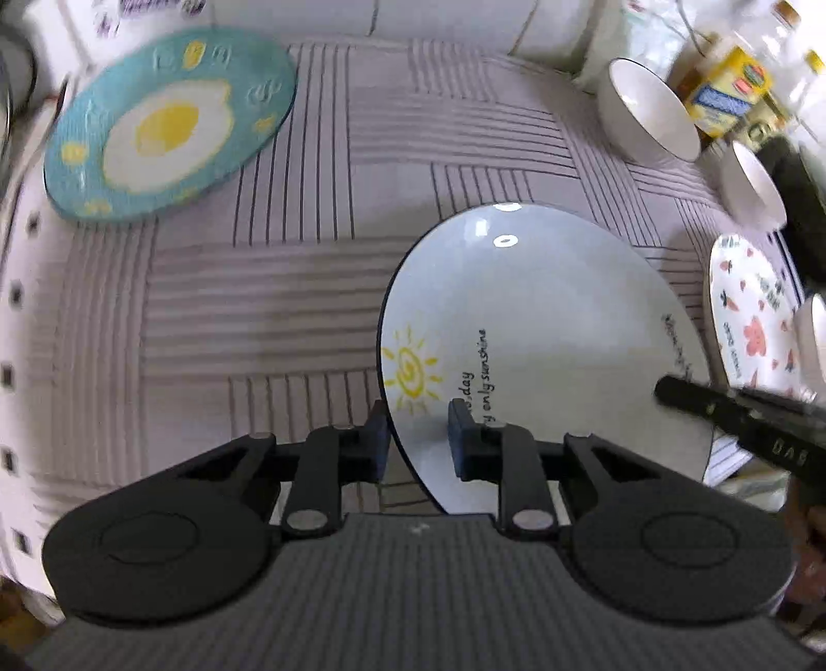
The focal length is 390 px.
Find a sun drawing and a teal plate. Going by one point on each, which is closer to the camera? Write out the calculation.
Sun drawing: at (417, 383), depth ≈ 16.0 cm
Teal plate: at (170, 120), depth ≈ 22.0 cm
Compare the depths: 16.0 < 22.0
Closer: sun drawing
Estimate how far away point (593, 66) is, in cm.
31.1
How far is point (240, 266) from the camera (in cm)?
20.2
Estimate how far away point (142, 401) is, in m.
0.17
